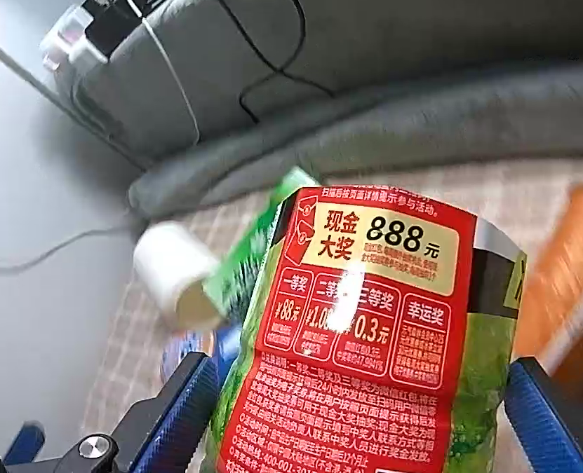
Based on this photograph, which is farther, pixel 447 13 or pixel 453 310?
pixel 447 13

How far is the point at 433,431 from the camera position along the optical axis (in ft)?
0.248

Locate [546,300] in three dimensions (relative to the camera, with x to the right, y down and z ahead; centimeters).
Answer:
(10.9, 2.8, 16.2)

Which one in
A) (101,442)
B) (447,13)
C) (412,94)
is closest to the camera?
(101,442)

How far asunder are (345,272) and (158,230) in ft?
1.130

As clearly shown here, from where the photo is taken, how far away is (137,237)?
638 millimetres

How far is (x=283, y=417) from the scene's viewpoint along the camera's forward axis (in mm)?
81

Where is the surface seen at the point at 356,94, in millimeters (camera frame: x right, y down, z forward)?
(50, -116, 335)

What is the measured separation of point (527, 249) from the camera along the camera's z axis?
235mm

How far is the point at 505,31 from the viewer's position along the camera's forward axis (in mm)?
235

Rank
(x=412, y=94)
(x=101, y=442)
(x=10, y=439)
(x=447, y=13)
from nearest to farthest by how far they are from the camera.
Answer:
(x=101, y=442)
(x=447, y=13)
(x=412, y=94)
(x=10, y=439)

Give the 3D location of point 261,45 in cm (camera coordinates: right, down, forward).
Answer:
(-2.8, -15.3, 32.5)

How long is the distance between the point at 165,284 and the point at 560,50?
0.345 m

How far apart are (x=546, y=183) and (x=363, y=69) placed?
0.162 meters

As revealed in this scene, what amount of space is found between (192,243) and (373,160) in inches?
6.84

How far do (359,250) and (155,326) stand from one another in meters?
0.411

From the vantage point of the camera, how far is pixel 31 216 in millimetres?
513

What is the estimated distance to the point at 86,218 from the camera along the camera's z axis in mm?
576

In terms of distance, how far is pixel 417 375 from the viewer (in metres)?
0.078

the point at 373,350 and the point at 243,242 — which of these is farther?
the point at 243,242

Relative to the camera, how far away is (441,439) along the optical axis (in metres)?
0.076

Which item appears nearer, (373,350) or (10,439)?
(373,350)
